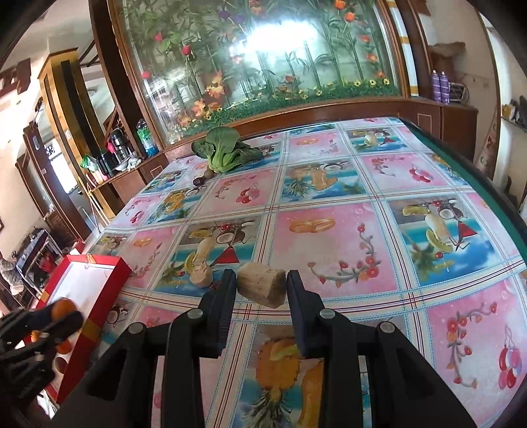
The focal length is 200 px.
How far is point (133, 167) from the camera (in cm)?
123.7
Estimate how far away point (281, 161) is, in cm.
39.4
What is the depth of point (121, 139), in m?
1.38
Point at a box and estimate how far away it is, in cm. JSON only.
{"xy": [112, 280], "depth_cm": 21.5}
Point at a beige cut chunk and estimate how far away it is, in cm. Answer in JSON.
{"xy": [262, 288], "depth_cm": 11.0}
